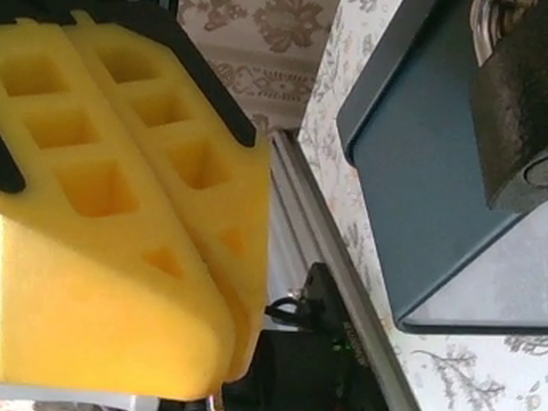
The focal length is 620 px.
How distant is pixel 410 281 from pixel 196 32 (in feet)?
1.710

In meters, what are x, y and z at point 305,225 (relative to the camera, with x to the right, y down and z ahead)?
(0.028, 0.019, 0.589)

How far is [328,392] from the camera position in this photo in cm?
45.0

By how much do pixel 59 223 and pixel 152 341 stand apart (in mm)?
20

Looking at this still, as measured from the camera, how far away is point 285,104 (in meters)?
0.702

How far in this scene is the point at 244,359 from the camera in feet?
0.285

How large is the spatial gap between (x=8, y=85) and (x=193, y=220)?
0.036 m

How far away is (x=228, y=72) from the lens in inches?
26.28

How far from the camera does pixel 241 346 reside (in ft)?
0.283

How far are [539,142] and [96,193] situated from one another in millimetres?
72

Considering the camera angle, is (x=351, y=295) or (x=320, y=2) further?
(x=320, y=2)

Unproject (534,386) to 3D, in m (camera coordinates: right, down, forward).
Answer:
(0.119, 0.083, 0.296)

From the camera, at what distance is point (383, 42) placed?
0.186 meters

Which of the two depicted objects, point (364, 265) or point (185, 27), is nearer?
point (364, 265)

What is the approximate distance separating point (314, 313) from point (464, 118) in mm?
374

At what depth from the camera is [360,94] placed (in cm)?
19.7

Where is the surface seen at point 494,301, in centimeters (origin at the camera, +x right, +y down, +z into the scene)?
(5.8, 2.6, 17.1)

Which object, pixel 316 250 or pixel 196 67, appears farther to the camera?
pixel 316 250

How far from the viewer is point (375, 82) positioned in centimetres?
18.9

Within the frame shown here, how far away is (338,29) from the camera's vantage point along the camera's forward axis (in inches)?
22.40

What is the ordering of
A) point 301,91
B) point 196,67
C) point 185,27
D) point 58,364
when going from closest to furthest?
point 58,364 < point 196,67 < point 185,27 < point 301,91

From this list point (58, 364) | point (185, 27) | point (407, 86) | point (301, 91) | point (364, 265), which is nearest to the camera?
point (58, 364)
